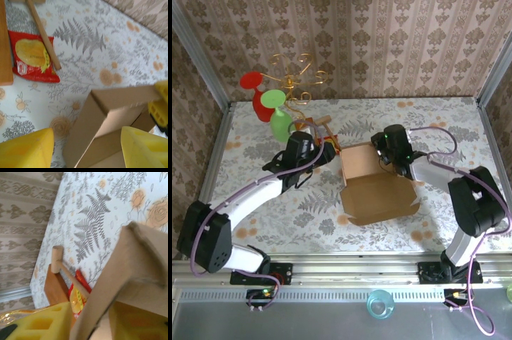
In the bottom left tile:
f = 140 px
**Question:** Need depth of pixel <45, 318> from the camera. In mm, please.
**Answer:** 72 mm from the camera.

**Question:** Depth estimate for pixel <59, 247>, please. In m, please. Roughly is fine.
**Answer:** Close to 0.36 m.

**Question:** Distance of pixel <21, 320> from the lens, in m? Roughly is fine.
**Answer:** About 0.07 m.

